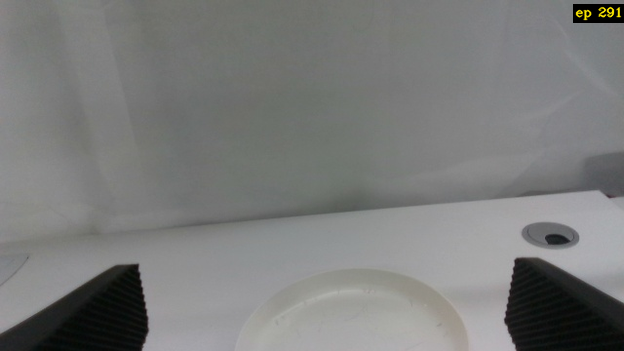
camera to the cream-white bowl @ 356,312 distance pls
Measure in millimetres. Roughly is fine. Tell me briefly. Depth: 400 mm.
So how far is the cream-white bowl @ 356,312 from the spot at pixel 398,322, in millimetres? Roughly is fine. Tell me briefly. Roughly 39 mm in a straight line.
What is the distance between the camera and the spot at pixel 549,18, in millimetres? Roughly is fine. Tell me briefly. Depth: 542 mm.
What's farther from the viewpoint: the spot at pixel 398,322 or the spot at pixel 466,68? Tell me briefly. Probably the spot at pixel 466,68.
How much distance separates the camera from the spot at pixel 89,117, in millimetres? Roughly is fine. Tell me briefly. I'd say 577 mm.
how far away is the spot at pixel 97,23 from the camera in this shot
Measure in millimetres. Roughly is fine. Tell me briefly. 529 mm.
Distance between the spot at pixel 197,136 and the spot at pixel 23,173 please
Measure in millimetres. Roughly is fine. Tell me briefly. It comes to 254 mm.
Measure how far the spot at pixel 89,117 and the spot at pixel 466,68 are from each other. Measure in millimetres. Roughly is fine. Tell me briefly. ~490 mm
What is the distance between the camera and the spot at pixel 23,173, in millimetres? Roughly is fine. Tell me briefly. Looks like 615 mm.
